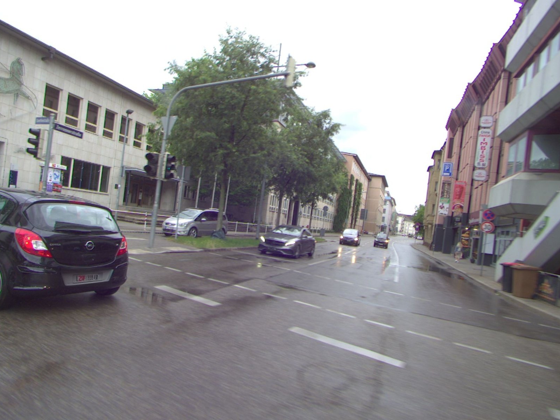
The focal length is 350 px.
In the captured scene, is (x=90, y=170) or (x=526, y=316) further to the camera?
(x=90, y=170)

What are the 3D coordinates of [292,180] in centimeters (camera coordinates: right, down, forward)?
(72, -179, 2183)

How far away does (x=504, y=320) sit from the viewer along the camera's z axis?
833 centimetres

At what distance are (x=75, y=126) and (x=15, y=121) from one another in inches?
346

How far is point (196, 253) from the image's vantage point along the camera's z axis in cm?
1224

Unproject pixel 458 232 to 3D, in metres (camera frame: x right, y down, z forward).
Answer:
(20.83, 2.53, 41.66)

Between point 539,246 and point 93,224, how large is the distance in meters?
14.1

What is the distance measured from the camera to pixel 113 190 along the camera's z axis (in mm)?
27491

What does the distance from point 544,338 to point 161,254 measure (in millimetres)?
9653

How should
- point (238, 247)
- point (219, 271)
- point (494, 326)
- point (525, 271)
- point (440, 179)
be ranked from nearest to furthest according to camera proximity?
point (494, 326) < point (219, 271) < point (525, 271) < point (238, 247) < point (440, 179)

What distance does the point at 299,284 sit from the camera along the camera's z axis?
8.94 meters

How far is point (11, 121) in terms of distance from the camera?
19.9m

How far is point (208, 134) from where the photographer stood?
1349cm

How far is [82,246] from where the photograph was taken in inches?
161

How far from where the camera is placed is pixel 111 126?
3197 centimetres

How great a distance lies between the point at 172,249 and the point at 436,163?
4951 cm

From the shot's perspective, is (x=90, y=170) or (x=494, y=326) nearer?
(x=494, y=326)

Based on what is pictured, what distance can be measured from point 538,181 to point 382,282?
8.89 meters

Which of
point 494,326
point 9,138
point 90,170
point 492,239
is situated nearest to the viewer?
point 494,326

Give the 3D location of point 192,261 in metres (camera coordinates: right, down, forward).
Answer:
(-2.65, 1.49, 10.20)

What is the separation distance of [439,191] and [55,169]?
45731 millimetres

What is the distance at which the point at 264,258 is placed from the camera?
45.0ft
